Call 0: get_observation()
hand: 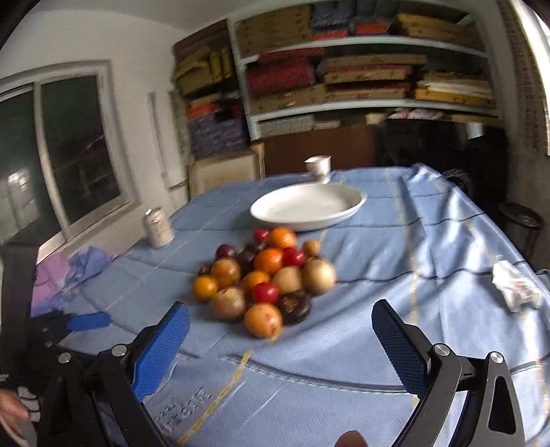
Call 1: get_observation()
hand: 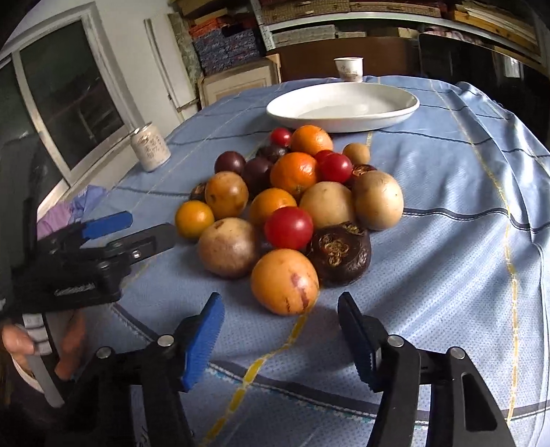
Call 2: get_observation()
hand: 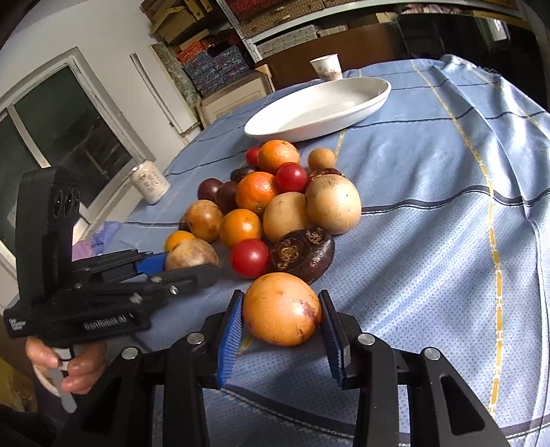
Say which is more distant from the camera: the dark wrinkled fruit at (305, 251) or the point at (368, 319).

The more distant is the dark wrinkled fruit at (305, 251).

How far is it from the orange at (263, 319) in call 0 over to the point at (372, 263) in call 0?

It comes to 7.4 inches.

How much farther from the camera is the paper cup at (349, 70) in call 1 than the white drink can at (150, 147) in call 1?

3.2 inches, approximately.

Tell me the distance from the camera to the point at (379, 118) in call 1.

Roughly 9.3 inches.

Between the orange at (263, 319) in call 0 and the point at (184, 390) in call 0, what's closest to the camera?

The closer one is the point at (184, 390) in call 0.

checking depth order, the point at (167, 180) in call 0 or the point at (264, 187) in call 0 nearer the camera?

The point at (264, 187) in call 0 is nearer the lens.

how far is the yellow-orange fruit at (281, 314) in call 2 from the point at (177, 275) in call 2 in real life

My estimate is 3.3 inches.

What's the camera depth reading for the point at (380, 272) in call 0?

Roughly 11.5 inches from the viewpoint.

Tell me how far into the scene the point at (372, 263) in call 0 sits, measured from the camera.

12.3 inches from the camera.

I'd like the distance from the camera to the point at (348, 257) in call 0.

13.4 inches.

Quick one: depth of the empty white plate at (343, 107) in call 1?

The empty white plate at (343, 107) in call 1 sits about 14.6 inches away.

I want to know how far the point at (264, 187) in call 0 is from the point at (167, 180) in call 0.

It comes to 47.2 inches.

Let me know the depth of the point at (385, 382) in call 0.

Approximately 5.6 inches.

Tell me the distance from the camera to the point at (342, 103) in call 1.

15.4 inches or so.

